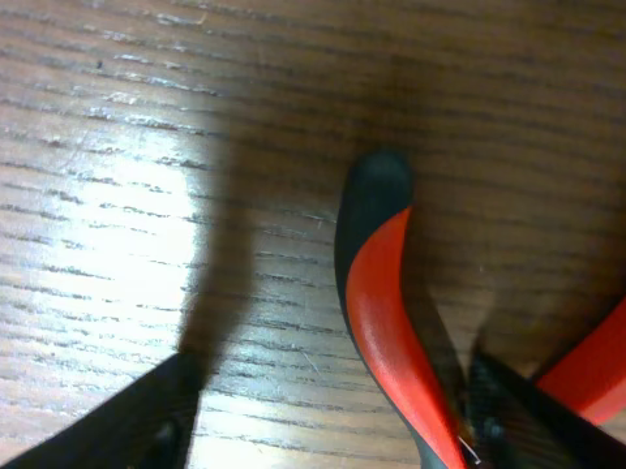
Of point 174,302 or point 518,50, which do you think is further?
point 174,302

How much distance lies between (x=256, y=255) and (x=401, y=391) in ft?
0.130

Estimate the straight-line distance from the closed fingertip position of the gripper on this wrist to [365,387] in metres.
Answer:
0.010

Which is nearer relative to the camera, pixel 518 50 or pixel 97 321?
pixel 518 50

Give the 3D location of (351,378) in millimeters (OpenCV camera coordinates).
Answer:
(9, 34, 99)

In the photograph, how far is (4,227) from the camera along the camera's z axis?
8.6 centimetres

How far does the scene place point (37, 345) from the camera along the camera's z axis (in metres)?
0.098

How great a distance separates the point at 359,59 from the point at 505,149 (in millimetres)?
31

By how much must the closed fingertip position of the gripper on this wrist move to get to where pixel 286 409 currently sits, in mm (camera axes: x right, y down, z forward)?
(-10, 8, 9)

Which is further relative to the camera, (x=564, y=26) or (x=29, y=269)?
(x=29, y=269)

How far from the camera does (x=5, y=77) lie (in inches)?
2.90

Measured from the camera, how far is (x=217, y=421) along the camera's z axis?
0.106 metres

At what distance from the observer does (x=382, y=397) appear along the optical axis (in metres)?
0.101

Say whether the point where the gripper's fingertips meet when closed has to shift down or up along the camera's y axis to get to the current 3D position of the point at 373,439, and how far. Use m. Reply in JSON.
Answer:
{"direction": "down", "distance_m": 0.018}

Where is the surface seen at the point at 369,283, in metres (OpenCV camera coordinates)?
(0.010, 0.009, 0.076)

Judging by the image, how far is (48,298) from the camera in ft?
0.303

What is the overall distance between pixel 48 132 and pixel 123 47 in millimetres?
21

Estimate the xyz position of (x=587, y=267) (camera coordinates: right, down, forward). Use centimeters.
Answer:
(5.6, 0.7, 8.4)

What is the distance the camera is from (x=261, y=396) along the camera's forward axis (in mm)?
102

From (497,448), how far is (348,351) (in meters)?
0.035

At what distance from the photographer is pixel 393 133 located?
2.93 inches

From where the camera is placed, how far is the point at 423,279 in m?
0.087

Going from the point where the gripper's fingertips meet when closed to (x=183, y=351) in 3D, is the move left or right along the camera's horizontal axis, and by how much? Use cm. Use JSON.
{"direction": "left", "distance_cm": 3.3}
